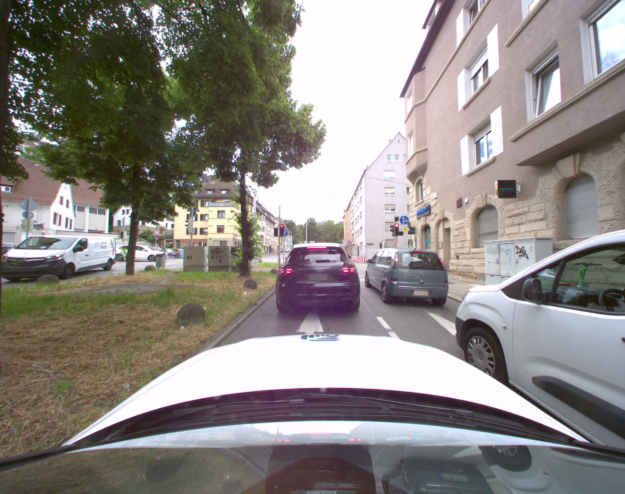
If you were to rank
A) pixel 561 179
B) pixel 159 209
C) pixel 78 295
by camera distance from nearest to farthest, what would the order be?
pixel 78 295, pixel 561 179, pixel 159 209

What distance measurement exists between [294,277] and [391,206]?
3409cm

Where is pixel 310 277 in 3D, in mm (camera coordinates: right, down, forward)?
(-142, 675, 4967)

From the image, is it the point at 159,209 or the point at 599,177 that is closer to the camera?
the point at 599,177

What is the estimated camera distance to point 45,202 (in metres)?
31.0

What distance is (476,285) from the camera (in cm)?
295

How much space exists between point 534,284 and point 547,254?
323mm

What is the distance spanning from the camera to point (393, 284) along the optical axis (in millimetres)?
6202

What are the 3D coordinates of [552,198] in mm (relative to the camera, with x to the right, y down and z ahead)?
(6951, -1368, 6906)

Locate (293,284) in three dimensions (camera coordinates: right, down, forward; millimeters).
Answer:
(-506, 848, 5089)

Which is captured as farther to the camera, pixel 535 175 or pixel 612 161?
pixel 535 175

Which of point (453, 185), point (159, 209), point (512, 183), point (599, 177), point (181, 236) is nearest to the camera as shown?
point (599, 177)

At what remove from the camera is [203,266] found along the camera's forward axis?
12572mm

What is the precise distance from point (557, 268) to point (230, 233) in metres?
48.9

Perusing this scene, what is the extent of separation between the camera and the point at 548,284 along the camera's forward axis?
6.50ft

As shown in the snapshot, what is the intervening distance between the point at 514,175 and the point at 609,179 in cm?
294

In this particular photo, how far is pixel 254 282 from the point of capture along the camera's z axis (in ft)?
26.2

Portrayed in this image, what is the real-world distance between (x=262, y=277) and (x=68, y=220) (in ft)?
150

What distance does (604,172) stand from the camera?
18.3ft

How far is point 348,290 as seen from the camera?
501 cm

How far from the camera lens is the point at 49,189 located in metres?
32.4

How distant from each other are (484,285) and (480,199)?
895 centimetres

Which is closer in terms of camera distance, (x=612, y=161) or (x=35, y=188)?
(x=612, y=161)
